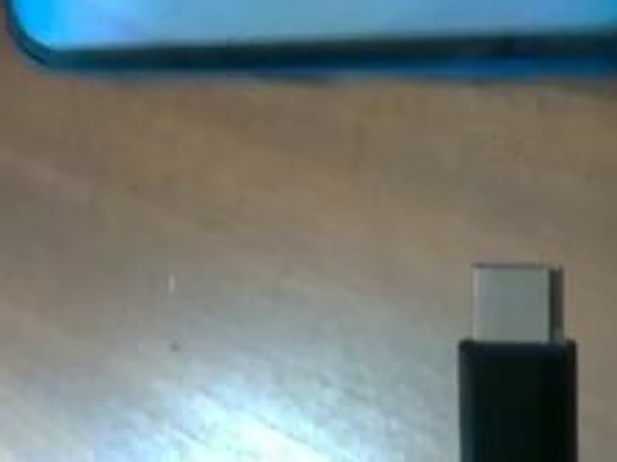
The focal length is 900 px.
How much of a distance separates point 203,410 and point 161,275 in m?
0.070

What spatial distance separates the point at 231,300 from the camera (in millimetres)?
416

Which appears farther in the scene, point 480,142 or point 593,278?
point 480,142

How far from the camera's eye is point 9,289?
53.5 centimetres

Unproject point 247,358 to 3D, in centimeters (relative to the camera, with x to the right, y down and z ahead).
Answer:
(-2.5, 5.6, 40.4)

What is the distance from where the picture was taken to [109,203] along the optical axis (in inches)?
19.09

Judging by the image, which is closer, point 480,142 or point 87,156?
point 480,142

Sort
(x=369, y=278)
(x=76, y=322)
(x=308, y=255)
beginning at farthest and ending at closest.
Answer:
1. (x=76, y=322)
2. (x=308, y=255)
3. (x=369, y=278)

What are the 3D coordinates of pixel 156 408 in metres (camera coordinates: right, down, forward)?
(-0.069, 0.084, 0.442)

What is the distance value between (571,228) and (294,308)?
13.2cm

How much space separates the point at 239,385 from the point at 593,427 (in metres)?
0.172

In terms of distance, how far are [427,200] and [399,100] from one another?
1.72 inches

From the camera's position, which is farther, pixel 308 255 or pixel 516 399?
pixel 308 255

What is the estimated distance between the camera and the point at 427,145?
35.2 centimetres

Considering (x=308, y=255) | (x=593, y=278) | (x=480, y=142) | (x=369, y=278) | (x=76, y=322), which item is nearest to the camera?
(x=593, y=278)

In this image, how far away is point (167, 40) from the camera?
8.2 centimetres

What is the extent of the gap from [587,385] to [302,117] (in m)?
0.175

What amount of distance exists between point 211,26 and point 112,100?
1.397 feet

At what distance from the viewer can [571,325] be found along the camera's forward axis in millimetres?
298

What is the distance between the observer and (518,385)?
3.42 inches

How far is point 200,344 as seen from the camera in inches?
16.79

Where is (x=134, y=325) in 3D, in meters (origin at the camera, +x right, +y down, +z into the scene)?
(-0.080, 0.046, 0.460)

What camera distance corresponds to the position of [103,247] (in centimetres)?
48.3
